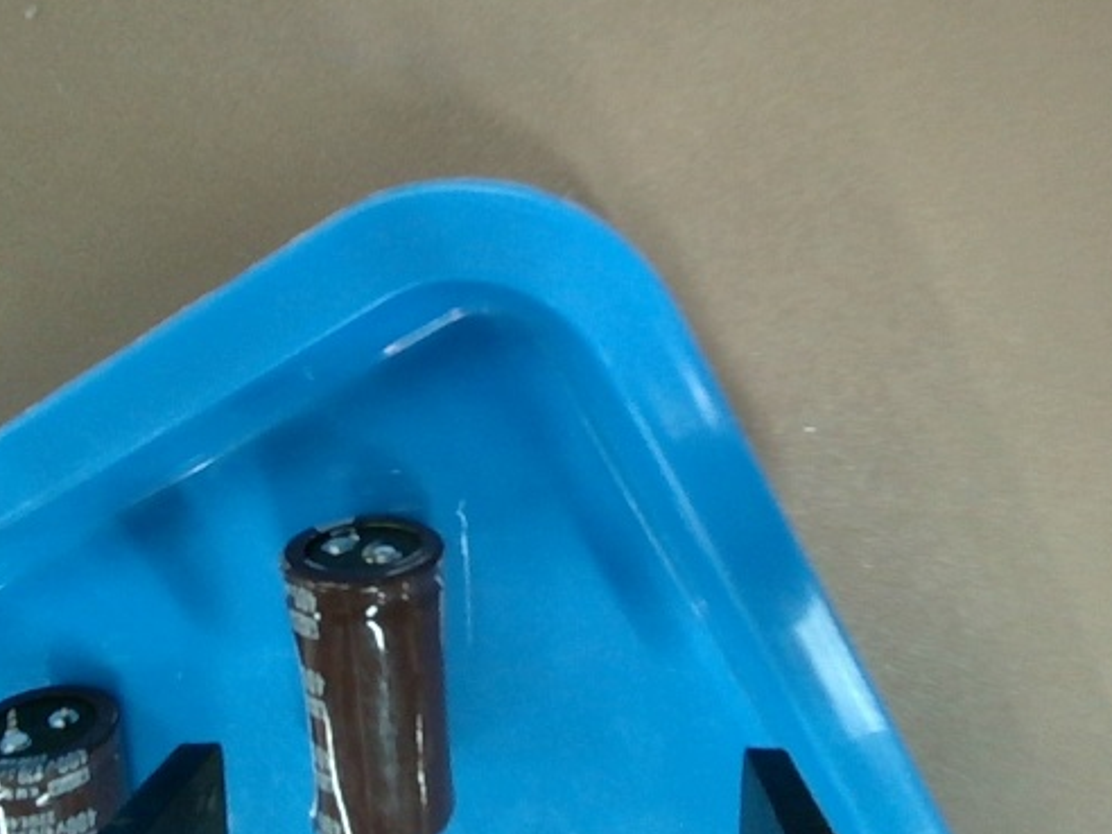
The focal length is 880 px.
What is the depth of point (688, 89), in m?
0.148
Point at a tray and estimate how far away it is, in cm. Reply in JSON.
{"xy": [713, 500], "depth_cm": 13.8}
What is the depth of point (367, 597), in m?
0.151
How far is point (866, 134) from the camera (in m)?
0.149
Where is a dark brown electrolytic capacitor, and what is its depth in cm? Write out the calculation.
Location: (371, 679)
Opposite edges: (303, 691), (446, 686)
Size in pixels = √((446 − 303)² + (691 − 686)²) = 143 px
Actual size ≈ 2.6 cm
Distance = focal length × actual size / size in pixels = 880 × 2.6 / 143 = 16.0 cm
